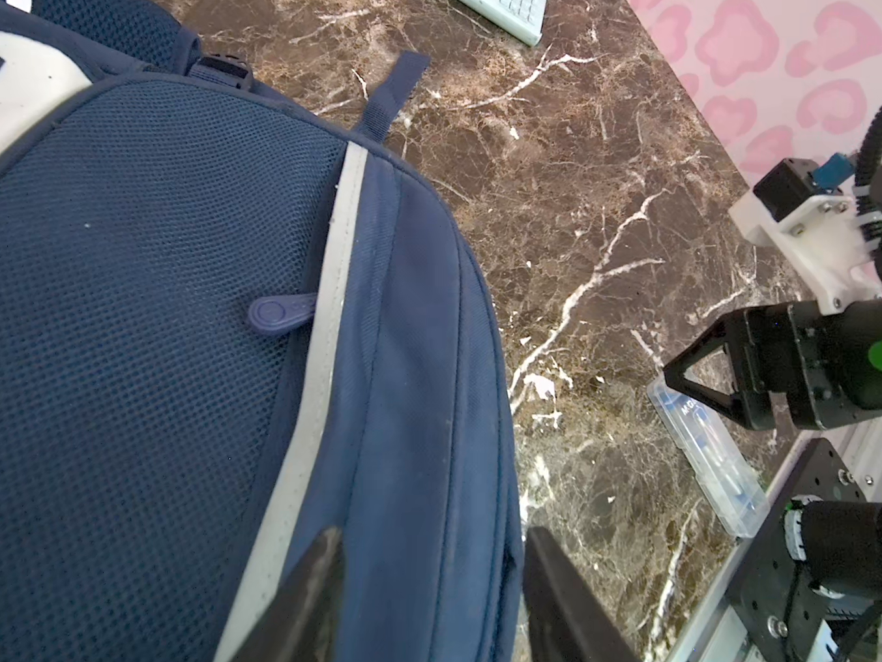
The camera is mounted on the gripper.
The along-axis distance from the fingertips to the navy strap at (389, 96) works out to 30.2 centimeters.
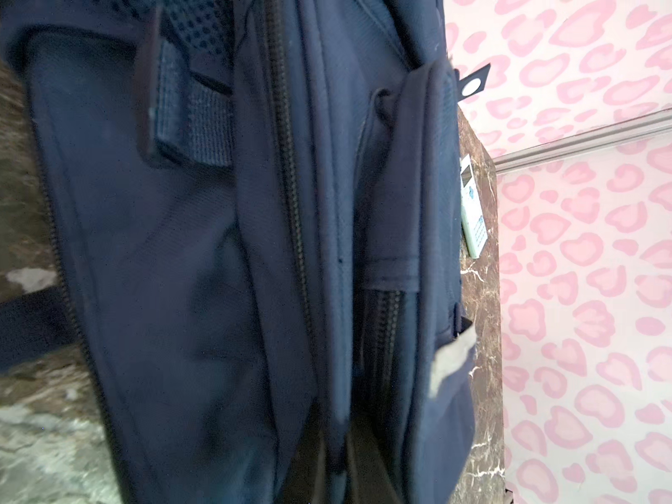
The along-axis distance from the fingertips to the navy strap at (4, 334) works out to 2.6 centimeters.
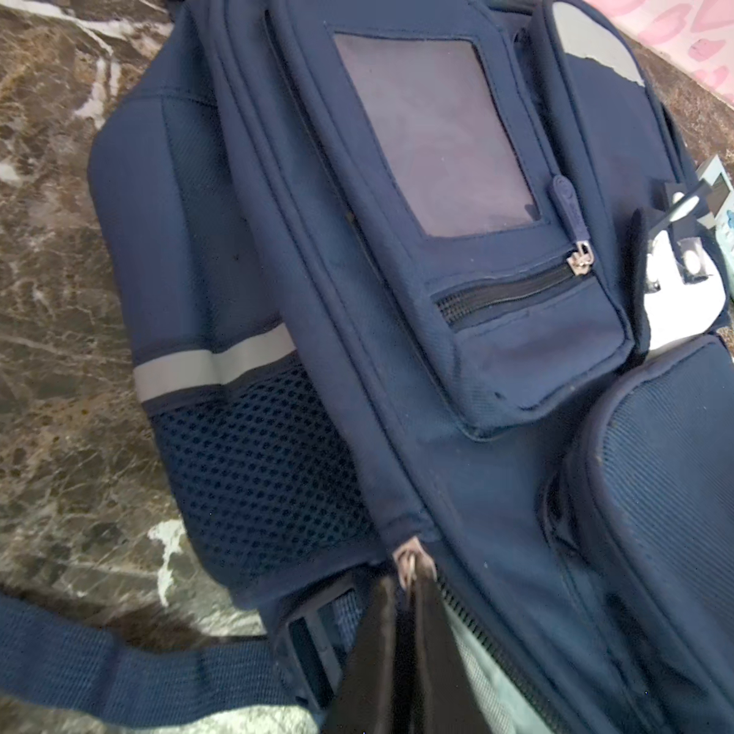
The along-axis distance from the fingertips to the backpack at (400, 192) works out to 8.6 centimeters.
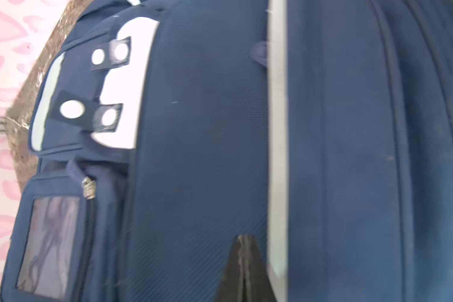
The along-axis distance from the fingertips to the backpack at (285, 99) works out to 4.3 centimeters.
